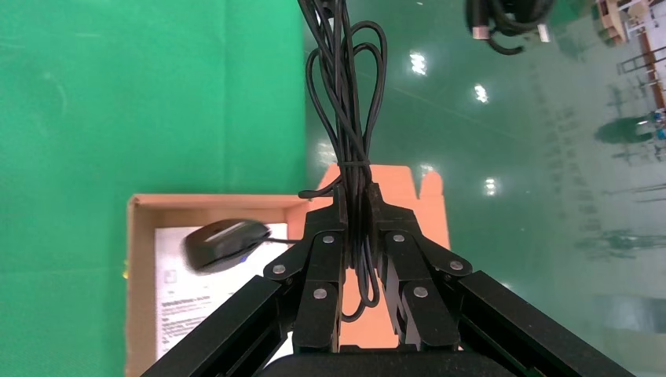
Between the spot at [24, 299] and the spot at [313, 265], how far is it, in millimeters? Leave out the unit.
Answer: 302
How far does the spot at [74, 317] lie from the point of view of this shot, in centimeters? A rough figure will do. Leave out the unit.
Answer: 29
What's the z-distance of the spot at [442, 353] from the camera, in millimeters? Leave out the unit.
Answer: 67
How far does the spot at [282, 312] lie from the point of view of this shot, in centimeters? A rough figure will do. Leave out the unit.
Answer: 10
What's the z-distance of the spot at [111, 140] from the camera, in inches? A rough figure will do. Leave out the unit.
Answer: 13
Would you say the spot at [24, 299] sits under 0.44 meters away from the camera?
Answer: yes
